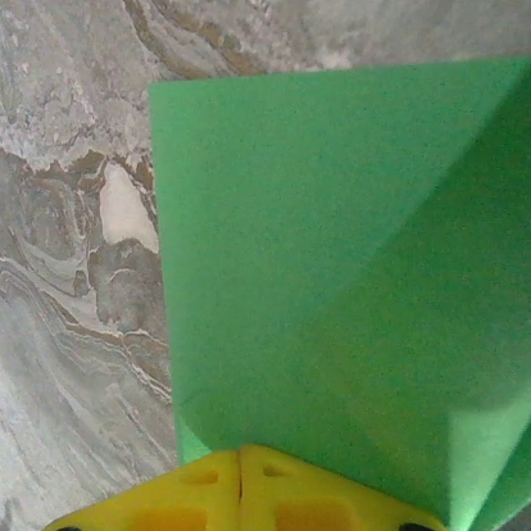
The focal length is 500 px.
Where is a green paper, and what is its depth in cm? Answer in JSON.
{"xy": [395, 243], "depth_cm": 5.8}
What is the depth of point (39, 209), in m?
0.136
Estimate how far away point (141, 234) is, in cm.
10.1
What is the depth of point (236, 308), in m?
0.083
